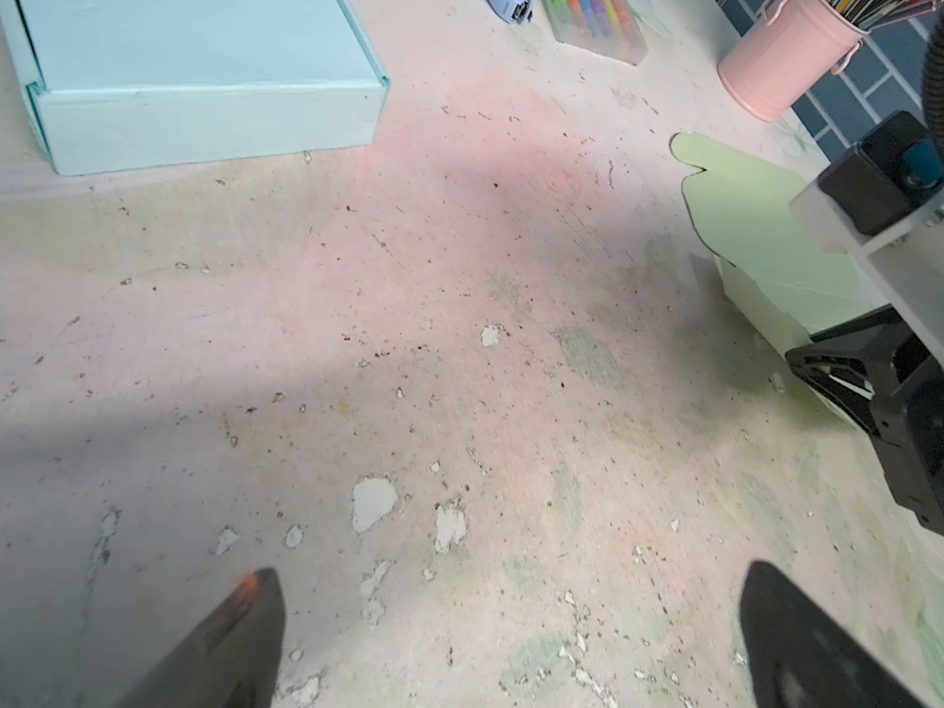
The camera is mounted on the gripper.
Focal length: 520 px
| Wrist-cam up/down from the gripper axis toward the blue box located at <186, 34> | up |
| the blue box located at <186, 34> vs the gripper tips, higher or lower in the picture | higher |
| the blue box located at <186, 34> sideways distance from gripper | left: 15 cm |
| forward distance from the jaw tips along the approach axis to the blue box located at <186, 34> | 21 cm |
